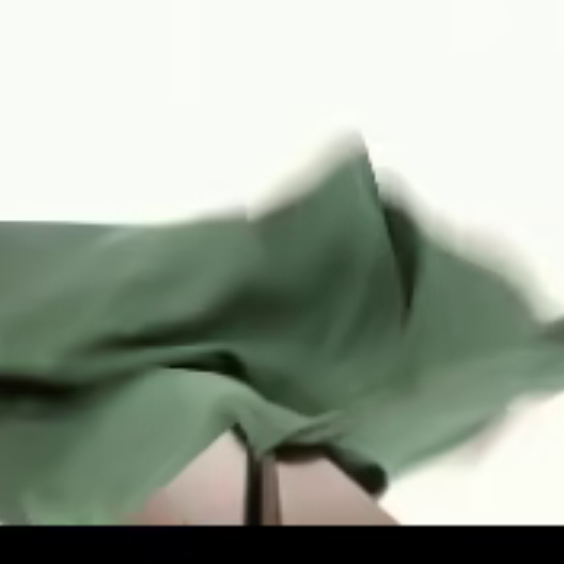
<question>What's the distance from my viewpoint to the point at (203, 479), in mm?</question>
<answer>roughly 150 millimeters</answer>
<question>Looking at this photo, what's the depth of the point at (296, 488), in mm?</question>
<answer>roughly 148 millimeters</answer>
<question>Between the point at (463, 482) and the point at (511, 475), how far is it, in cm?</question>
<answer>roughly 2.8 centimeters</answer>
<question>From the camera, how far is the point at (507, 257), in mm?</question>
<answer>roughly 452 millimeters</answer>
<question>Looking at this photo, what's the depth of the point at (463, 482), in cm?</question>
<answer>roughly 45.1 centimeters</answer>
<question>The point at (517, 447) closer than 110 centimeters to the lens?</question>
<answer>yep</answer>
